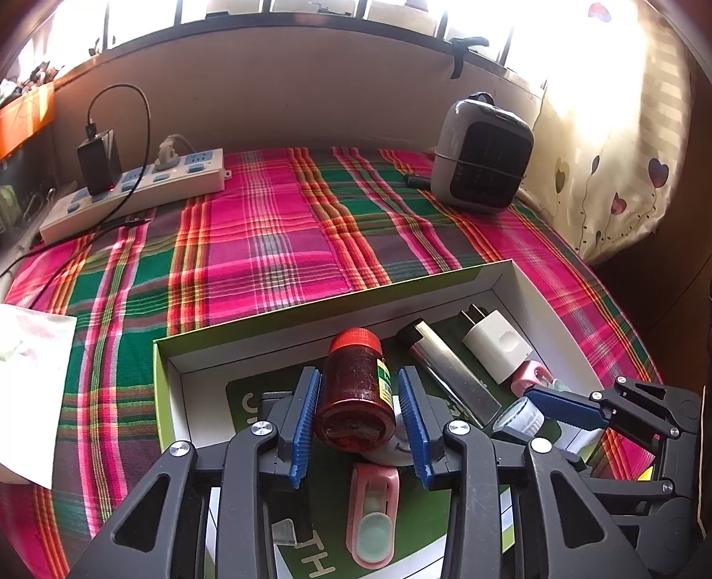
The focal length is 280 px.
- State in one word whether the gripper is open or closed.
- Open
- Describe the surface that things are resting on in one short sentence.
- A table covered with a colourful pink, green and orange plaid cloth holds an open box and other items.
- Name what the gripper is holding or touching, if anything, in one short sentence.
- The gripper has a small dark reddish-brown bottle with a red cap between its blue-tipped fingers.
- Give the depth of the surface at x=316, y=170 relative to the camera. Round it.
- 0.32 m
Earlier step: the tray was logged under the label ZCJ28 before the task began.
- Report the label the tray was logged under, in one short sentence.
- The tray was logged under the label ZCJ28.
